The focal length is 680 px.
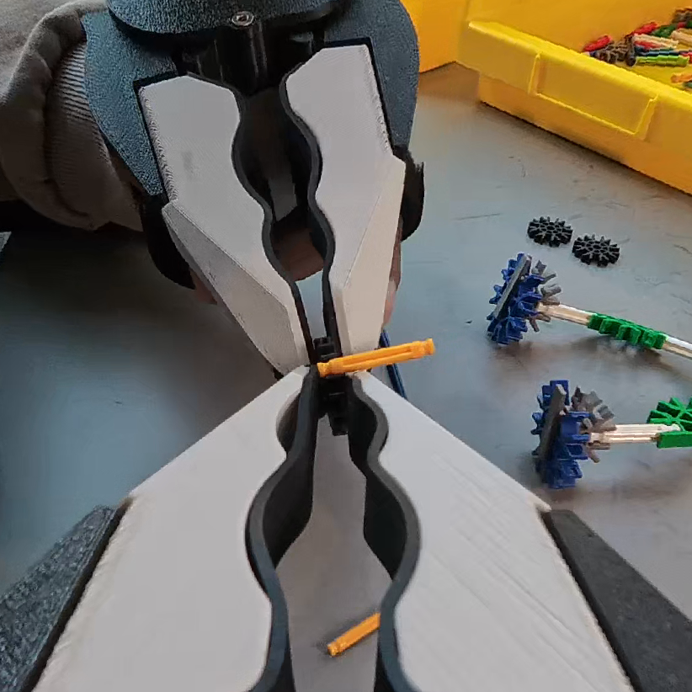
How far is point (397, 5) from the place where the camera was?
0.208 meters

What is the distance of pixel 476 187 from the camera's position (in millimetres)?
408

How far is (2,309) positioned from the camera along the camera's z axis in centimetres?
31.4

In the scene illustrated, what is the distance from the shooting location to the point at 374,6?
208mm

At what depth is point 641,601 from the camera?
0.257ft

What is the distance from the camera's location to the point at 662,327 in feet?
1.034

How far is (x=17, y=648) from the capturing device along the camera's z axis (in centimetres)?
7.1

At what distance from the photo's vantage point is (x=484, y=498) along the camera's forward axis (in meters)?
0.096
